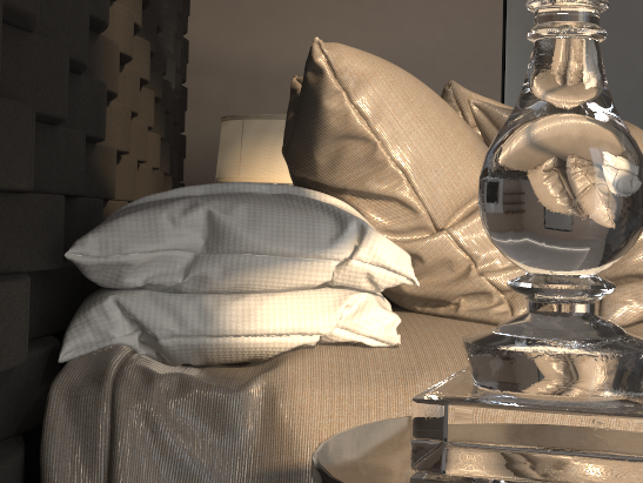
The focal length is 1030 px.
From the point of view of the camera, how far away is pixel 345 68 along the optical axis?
1553mm

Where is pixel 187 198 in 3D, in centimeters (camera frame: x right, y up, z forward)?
(-18, 6, 145)

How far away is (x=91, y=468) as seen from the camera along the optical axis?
1216 mm

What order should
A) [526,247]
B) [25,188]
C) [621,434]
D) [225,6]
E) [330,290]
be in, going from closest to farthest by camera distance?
[621,434], [526,247], [25,188], [330,290], [225,6]

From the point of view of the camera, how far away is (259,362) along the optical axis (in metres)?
1.45

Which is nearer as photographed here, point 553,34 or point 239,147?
point 553,34

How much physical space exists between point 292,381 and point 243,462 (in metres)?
0.11

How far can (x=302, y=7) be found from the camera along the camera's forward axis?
459 centimetres

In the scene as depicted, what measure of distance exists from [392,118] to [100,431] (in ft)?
2.14

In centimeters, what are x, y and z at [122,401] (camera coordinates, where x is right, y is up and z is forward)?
(-23, -18, 125)

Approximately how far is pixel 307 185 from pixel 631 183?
3.73ft

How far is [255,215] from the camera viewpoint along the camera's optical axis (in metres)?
1.44

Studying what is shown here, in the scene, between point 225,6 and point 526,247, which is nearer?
point 526,247

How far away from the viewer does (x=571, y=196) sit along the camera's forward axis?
676mm

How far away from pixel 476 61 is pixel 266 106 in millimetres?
971

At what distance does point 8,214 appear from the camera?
129 centimetres

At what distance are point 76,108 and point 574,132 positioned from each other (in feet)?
3.86

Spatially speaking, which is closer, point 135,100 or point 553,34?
point 553,34

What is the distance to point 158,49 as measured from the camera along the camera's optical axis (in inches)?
123

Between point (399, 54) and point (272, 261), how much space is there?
3348 millimetres

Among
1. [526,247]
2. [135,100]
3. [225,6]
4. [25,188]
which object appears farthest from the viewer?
[225,6]

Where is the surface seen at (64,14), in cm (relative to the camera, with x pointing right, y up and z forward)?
(-37, 33, 153)

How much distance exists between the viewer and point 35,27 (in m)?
1.31
